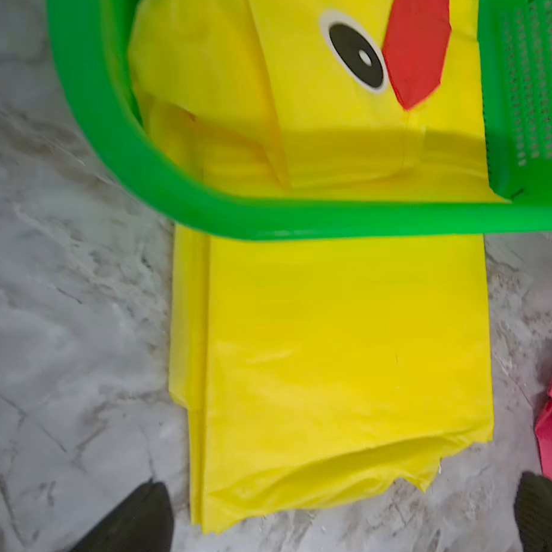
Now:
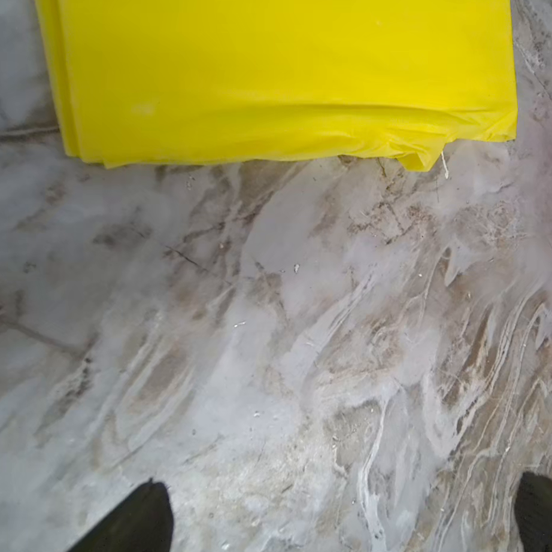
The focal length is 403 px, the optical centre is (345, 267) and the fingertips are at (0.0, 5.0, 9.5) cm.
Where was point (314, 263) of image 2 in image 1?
out of view
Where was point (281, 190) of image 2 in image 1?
[321, 512]
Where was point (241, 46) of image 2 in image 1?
[308, 430]
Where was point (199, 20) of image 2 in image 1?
[284, 420]
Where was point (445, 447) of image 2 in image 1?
out of view
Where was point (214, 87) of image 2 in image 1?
[288, 459]
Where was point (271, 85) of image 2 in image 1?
[324, 453]
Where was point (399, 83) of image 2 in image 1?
[409, 428]
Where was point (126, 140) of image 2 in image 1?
[230, 514]
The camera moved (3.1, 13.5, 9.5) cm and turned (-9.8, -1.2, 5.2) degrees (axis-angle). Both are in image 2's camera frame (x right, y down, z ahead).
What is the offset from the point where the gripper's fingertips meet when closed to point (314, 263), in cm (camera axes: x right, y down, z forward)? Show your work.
In image 1: out of view, so can't triangulate
Estimated depth ~ 19.4 cm
Right of the camera = (x - centre x) * depth / focal length = (314 - 345) * 19.4 / 403 = -1.5 cm
Down from the camera = (y - centre y) * depth / focal length = (263 - 267) * 19.4 / 403 = -0.2 cm
Offset = (right, down, depth) - fingertips = (-1.5, -0.2, 19.4) - (0.0, 5.0, 9.5) = (-1.5, -5.2, 9.9) cm
If I closed now, would that point be between the fingertips? no
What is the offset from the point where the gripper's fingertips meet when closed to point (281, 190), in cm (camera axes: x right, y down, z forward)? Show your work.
In image 1: (321, 512)
Lens distortion: small, but non-square pixels can throw off triangulation
Estimated depth ~ 18.5 cm
Right of the camera ~ -3.0 cm
Down from the camera ~ -3.3 cm
Offset = (right, down, depth) - fingertips = (-3.0, -3.3, 18.5) - (0.0, 5.0, 9.5) = (-3.0, -8.3, 9.0) cm
If I closed now, would that point be between the fingertips? no
